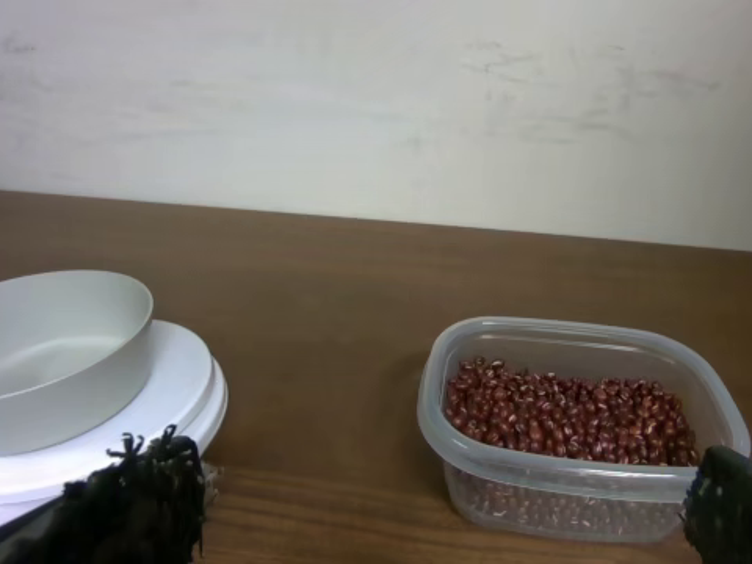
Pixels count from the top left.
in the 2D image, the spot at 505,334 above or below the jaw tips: above
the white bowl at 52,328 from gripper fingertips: 0.333 m
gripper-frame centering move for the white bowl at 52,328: 0.252 m left, 0.086 m down
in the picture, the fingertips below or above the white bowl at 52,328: below
